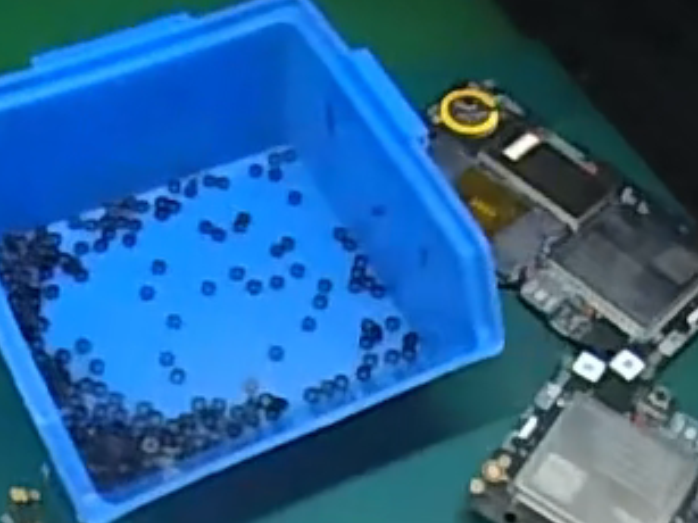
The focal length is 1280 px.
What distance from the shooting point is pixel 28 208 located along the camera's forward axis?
0.41 meters

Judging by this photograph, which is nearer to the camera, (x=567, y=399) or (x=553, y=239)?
(x=567, y=399)

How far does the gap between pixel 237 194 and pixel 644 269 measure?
13.6 centimetres

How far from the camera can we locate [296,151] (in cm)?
43.9

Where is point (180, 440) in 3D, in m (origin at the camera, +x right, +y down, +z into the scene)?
(-0.048, 0.051, 0.369)

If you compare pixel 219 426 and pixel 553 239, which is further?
pixel 553 239

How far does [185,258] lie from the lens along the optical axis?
408mm

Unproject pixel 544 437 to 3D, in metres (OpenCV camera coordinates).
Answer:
(0.056, 0.051, 0.366)

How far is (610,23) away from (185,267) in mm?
168

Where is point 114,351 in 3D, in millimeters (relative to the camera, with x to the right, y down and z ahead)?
(-70, 27, 388)

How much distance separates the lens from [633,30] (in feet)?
1.40

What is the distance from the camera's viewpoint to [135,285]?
1.319 feet

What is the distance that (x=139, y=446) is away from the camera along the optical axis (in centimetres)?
36.6

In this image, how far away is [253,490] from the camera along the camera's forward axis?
36.4 cm

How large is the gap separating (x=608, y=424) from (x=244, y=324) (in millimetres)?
114

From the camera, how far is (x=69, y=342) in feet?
1.28

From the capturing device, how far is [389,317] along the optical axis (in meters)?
0.40

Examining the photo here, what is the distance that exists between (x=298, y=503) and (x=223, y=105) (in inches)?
5.32

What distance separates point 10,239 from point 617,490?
203 mm

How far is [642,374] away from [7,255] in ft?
0.66
